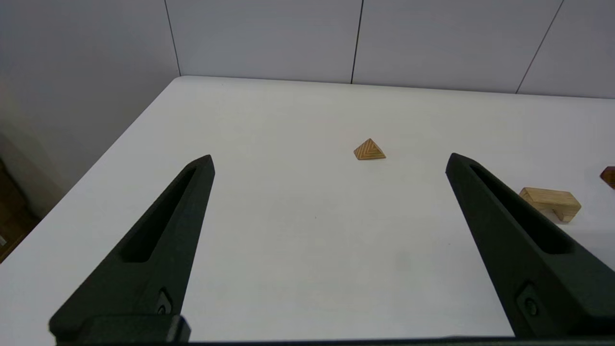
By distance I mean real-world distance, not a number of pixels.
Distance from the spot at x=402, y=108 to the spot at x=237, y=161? ~36.4 centimeters
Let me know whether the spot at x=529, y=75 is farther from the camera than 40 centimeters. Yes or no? Yes
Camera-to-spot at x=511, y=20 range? ~63.5 centimeters
